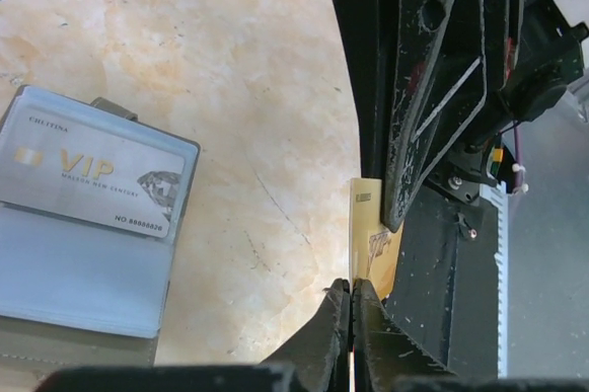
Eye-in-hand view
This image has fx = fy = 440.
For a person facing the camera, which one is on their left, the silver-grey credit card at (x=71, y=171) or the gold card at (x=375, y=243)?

the gold card

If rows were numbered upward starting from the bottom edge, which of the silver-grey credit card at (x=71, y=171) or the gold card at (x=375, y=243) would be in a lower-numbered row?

the gold card

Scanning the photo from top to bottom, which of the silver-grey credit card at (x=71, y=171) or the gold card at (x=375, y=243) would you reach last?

the gold card

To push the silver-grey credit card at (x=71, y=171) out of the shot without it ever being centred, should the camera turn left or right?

right

